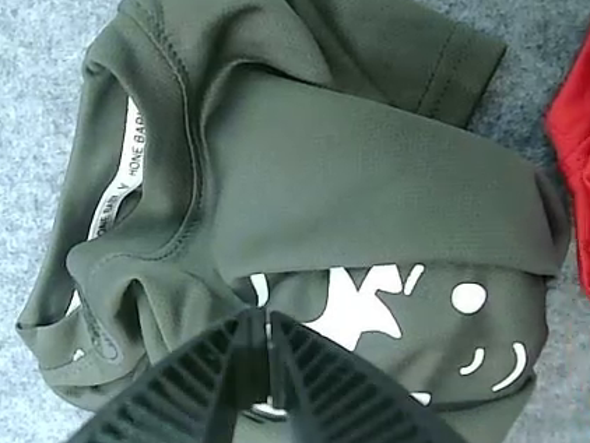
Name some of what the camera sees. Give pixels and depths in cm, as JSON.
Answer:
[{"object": "green shirt", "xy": [320, 148], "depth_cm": 19.7}]

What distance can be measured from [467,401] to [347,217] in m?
0.075

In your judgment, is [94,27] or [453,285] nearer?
[453,285]

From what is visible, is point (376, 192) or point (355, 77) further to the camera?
point (355, 77)

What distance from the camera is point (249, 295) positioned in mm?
219

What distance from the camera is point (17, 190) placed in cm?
25.2

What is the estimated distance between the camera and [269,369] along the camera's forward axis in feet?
0.400

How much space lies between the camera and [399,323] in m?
0.191

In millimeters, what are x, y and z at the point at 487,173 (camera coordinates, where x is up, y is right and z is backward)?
(14, 57, -188)

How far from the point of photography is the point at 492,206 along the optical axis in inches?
7.27

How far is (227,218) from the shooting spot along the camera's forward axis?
0.212 metres

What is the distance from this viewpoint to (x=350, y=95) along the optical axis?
0.196 m

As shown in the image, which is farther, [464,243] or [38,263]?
[38,263]

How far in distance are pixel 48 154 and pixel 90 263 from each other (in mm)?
56

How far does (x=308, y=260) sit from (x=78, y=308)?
0.100 metres

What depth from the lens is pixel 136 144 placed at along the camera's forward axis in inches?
8.22

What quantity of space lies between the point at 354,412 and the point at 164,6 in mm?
136

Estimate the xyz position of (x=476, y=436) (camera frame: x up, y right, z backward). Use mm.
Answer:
(-72, 61, -212)
